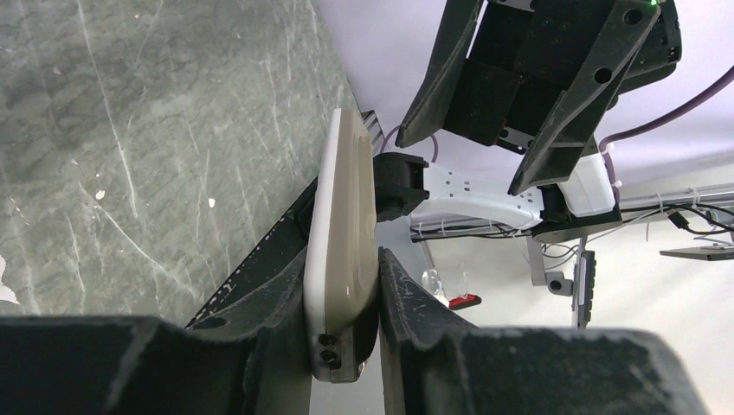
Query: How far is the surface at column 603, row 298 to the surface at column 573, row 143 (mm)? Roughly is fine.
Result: About 981 mm.
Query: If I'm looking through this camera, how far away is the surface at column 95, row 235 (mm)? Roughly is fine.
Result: Its depth is about 281 mm.
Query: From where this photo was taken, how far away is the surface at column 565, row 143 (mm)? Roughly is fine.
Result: Around 209 mm.
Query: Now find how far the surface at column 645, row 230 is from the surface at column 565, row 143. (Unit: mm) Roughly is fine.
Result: Roughly 811 mm.
